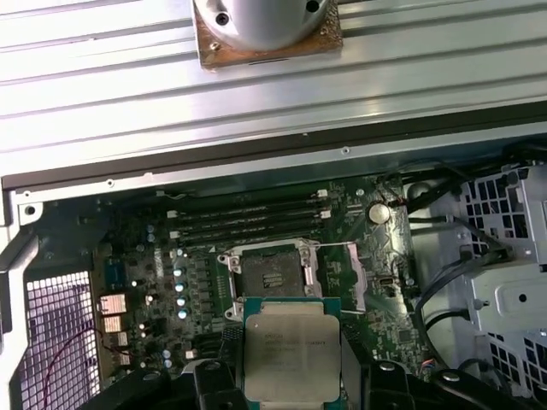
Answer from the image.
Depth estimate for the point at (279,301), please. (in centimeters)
16.2
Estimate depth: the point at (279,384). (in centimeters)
14.8
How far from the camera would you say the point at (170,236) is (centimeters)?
32.3
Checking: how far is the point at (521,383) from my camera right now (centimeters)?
29.4
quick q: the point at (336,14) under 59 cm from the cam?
Yes
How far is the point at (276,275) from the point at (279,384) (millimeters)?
187
